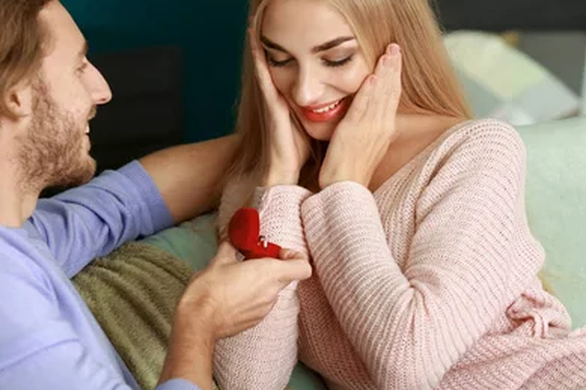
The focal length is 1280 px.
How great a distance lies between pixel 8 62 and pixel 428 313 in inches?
23.1

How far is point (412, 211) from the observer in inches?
66.9

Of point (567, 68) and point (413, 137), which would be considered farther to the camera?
point (567, 68)

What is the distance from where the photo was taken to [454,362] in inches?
63.1

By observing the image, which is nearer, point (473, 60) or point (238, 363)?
point (238, 363)

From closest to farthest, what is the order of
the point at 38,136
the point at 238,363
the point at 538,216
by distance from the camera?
the point at 38,136 < the point at 238,363 < the point at 538,216

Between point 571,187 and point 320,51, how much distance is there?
0.56m

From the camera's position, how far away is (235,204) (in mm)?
1874

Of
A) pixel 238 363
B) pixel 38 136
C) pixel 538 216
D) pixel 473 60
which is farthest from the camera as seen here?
pixel 473 60

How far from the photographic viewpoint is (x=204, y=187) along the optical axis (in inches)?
76.8

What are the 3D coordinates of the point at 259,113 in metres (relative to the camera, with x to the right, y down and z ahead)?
(-0.05, -0.12, 1.89)

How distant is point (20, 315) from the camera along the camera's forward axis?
124cm

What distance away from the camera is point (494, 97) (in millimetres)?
3428

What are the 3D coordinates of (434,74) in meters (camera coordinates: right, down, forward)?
(0.20, -0.17, 1.85)

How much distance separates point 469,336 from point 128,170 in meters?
0.59

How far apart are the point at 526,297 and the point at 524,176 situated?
0.69ft

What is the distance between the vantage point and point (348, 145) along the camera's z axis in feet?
5.70

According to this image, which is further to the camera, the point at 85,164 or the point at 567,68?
the point at 567,68

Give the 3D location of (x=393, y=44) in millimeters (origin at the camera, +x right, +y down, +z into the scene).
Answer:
(138, -206, 1754)

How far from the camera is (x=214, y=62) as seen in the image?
3648mm

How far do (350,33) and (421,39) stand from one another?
0.14m

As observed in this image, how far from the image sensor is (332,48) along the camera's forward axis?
1.72 m

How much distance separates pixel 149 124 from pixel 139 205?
1.24 m
